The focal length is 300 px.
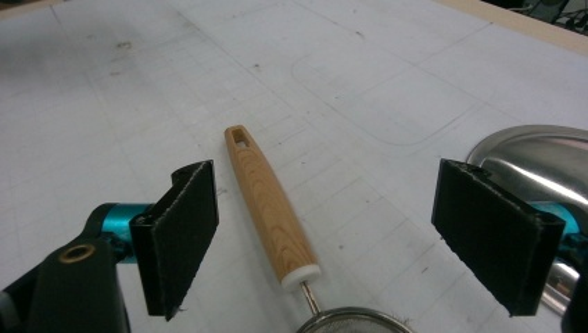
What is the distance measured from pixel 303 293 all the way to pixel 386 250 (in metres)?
0.051

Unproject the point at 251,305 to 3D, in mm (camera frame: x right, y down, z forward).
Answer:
(-20, 68, 147)

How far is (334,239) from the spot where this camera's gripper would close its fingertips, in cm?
6.6

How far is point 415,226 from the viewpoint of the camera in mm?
171

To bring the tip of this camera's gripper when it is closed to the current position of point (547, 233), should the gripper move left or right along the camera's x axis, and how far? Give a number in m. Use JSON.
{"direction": "right", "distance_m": 0.044}

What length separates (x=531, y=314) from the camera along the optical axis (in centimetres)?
6.8

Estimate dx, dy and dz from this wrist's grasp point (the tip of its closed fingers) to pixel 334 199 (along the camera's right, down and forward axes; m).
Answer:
(0.017, 0.011, 0.072)

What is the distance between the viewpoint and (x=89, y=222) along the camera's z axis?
0.239 feet

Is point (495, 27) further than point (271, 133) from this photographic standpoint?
Yes

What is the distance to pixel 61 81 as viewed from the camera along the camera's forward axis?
28.3 centimetres

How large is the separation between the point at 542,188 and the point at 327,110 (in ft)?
0.484

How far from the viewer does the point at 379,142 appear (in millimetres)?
214

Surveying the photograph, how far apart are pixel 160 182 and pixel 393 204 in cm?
15.0

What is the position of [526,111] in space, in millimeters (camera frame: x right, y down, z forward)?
(180, -43, 230)

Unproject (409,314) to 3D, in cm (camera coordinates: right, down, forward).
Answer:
(5.5, 7.0, 14.2)

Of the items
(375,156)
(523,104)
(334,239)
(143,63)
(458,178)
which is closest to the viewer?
(458,178)

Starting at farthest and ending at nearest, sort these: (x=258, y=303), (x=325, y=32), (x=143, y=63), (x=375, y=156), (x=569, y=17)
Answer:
1. (x=569, y=17)
2. (x=325, y=32)
3. (x=143, y=63)
4. (x=375, y=156)
5. (x=258, y=303)

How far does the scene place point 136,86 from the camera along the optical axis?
27.2cm

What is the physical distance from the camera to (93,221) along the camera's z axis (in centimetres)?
7.3

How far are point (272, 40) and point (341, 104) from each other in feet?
0.408

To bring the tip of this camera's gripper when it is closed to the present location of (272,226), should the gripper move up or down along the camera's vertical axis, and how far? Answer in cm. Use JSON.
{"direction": "down", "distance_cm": 2.2}

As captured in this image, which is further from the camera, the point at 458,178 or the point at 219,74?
the point at 219,74

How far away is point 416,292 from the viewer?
14.8cm

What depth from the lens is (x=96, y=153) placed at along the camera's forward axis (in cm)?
21.9

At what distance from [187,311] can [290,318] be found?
5.0cm

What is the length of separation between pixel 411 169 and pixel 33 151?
272 millimetres

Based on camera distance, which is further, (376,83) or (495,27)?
(495,27)
